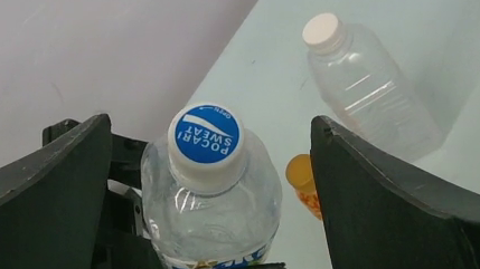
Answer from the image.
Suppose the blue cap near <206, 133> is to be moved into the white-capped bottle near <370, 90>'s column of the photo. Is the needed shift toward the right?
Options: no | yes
yes
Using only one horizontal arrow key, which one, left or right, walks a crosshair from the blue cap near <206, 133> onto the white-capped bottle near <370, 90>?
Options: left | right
right
